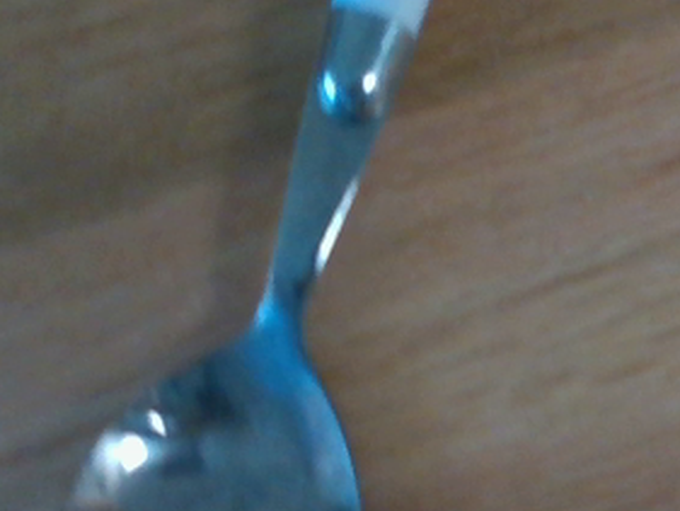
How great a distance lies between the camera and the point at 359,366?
0.716 ft

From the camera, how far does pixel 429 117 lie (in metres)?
0.22

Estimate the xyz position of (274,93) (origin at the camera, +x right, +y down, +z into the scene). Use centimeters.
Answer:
(-1.0, -2.5, 22.3)

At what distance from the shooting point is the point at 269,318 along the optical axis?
0.21m

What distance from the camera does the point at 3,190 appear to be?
0.22m

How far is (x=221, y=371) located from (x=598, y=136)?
0.07 meters

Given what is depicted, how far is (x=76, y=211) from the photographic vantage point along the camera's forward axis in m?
0.22

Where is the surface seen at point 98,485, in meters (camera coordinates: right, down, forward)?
(-0.034, 0.032, 0.206)

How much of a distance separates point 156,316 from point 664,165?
0.08 meters

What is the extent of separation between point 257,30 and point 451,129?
33 mm

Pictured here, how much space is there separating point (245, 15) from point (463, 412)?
6.9 centimetres

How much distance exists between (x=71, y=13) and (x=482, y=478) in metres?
0.09

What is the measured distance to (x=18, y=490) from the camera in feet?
0.72

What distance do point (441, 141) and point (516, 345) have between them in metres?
0.03

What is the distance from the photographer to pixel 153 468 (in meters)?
0.20

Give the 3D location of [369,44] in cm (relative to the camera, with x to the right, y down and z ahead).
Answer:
(0.4, -3.0, 20.9)

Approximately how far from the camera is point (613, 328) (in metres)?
0.22

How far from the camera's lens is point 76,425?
220 millimetres
